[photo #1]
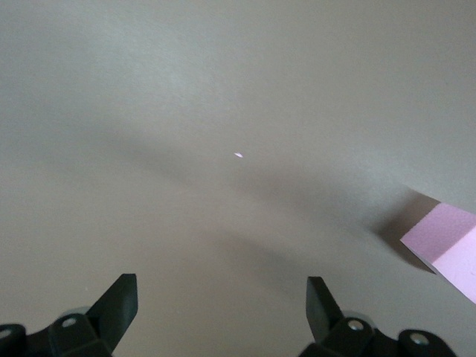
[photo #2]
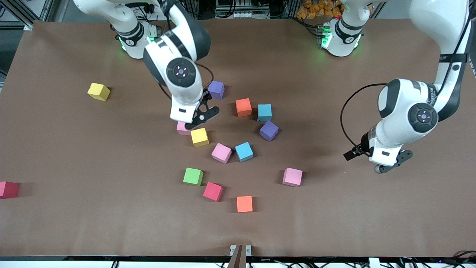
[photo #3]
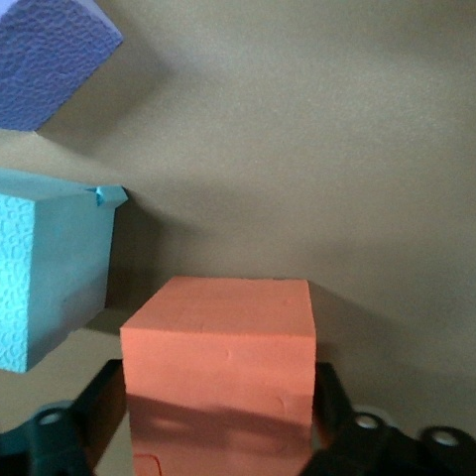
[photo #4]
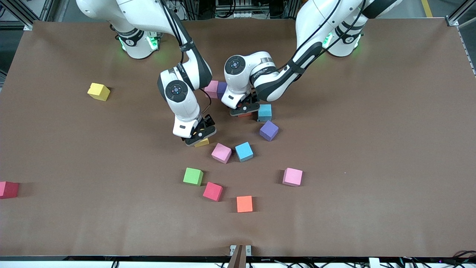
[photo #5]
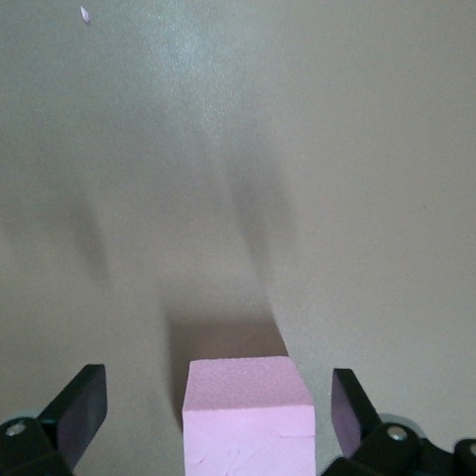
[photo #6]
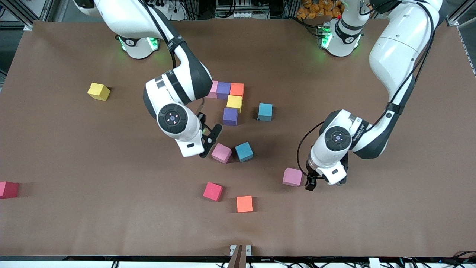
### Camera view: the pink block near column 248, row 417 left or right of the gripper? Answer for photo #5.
That's right.

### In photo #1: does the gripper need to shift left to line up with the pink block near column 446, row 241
No

